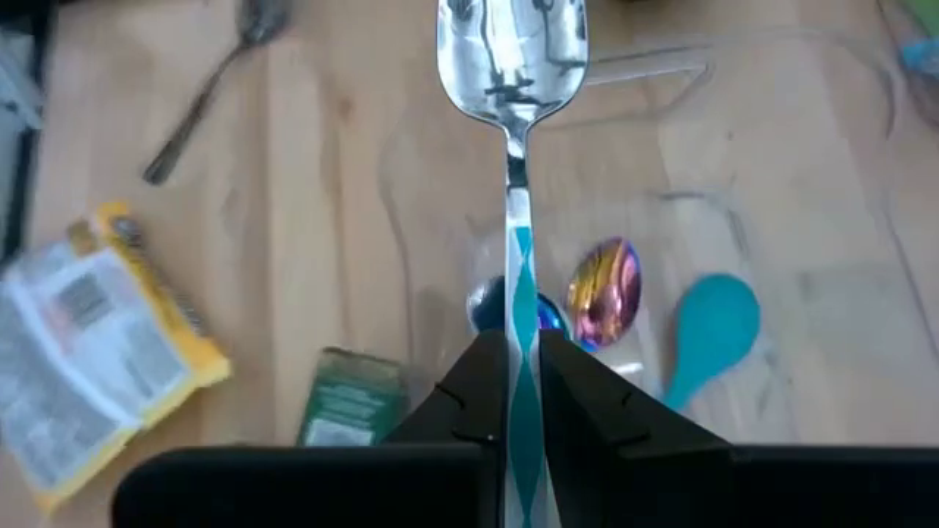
A robot must reject the incorrect claim about distance to the camera. Which does it reject: the iridescent spoon at (605, 291) is nearer or the teal-handled spoon at (512, 88) is nearer?
[A] the iridescent spoon is nearer
[B] the teal-handled spoon is nearer
[A] the iridescent spoon is nearer
If the iridescent spoon at (605, 291) were moved to exactly where the teal-handled spoon at (512, 88) is, would it look bigger in the photo?
[A] yes
[B] no
[A] yes
